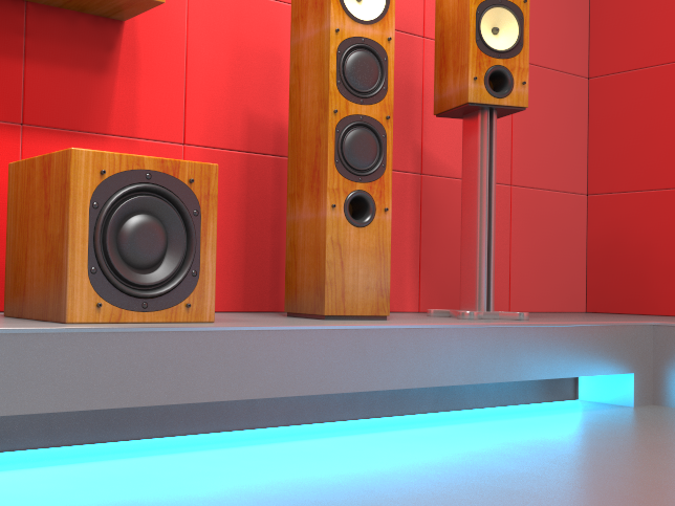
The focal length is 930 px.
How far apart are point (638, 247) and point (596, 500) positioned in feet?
8.10

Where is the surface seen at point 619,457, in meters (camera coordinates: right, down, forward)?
(0.58, 0.42, 1.96)

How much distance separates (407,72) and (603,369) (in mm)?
1268

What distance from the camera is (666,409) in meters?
2.81

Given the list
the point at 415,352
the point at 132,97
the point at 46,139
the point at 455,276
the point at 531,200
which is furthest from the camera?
the point at 531,200

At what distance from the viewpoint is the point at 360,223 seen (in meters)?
2.48

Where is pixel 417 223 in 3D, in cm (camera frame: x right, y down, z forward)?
(29, -11, 338)

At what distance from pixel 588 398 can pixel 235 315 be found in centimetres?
116

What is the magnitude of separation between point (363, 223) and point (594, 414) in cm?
84

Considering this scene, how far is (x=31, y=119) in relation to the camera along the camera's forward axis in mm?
2434

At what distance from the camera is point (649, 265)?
150 inches

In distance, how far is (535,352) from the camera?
253 cm

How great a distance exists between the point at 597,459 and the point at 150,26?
169cm

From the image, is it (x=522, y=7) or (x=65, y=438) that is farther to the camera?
(x=522, y=7)

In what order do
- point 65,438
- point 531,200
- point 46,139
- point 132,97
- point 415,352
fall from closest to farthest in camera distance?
1. point 65,438
2. point 415,352
3. point 46,139
4. point 132,97
5. point 531,200

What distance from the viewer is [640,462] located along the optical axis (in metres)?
1.91

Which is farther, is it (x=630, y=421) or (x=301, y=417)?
(x=630, y=421)

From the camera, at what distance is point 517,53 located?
9.36 feet

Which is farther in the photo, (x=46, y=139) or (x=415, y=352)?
(x=46, y=139)

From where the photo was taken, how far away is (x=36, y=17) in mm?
2445

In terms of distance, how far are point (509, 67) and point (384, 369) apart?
1.14 meters

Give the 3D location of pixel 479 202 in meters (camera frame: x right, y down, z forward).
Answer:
(0.43, -0.15, 2.86)

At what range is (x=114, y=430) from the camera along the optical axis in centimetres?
194
